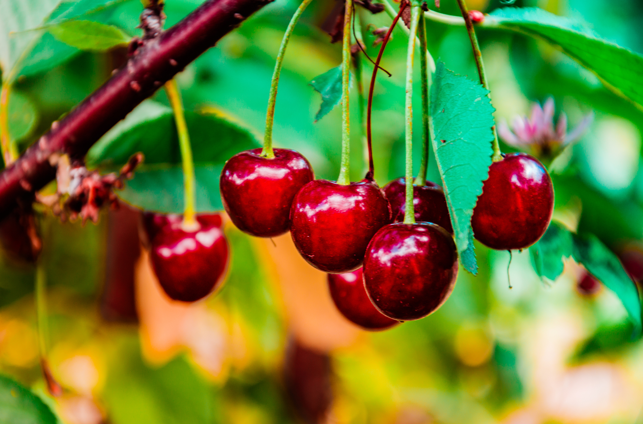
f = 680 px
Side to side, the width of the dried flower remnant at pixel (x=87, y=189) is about 0.019 m.
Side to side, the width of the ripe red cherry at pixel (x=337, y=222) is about 0.022 m.
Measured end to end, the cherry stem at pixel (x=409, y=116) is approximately 0.044 m.
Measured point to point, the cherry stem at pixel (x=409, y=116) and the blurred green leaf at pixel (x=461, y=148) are 0.014 m apart.
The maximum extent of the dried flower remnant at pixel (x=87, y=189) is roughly 0.028 m.
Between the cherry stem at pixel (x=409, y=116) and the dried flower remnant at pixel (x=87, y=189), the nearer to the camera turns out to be the cherry stem.
